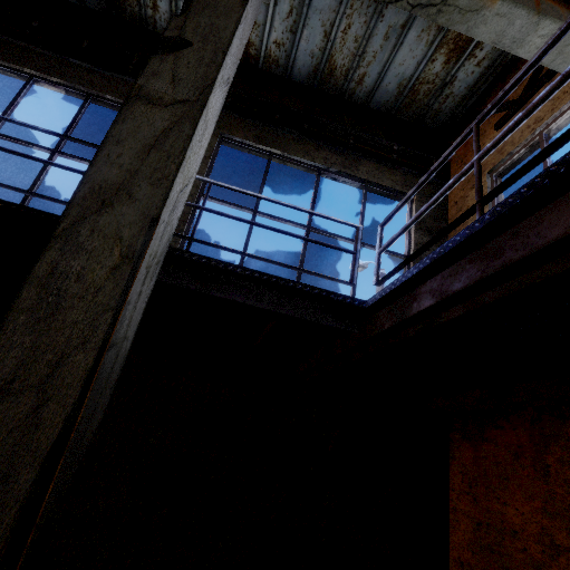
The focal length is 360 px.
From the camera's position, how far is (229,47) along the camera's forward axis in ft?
8.53

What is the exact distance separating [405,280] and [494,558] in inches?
150

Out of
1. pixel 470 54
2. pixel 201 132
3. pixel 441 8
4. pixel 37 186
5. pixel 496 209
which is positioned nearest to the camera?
pixel 496 209

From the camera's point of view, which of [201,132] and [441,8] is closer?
[201,132]

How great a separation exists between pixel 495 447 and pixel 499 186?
392 cm

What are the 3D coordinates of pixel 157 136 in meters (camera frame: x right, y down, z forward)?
(-0.78, -0.91, 2.17)

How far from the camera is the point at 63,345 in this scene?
1.64 meters

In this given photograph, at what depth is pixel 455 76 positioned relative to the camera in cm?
644

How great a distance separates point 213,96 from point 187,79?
20 centimetres

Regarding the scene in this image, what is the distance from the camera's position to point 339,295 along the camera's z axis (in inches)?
107

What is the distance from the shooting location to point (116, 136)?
2106mm

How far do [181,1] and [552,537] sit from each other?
352 inches

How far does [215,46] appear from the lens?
2.57 m

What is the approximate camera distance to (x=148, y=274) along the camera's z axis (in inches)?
82.5

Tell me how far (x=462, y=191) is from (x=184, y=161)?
5817 mm

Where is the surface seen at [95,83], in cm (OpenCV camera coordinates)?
(-320, -341, 594)

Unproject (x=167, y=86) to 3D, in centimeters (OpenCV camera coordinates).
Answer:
(-78, -132, 233)

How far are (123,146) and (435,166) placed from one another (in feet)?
6.34

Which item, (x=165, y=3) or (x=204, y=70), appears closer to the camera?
(x=204, y=70)

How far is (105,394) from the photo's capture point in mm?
1885

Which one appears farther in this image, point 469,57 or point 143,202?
point 469,57

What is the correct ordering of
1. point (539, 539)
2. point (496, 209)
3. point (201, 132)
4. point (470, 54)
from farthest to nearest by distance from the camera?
point (470, 54), point (539, 539), point (201, 132), point (496, 209)

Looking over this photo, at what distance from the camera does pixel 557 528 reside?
3412 millimetres
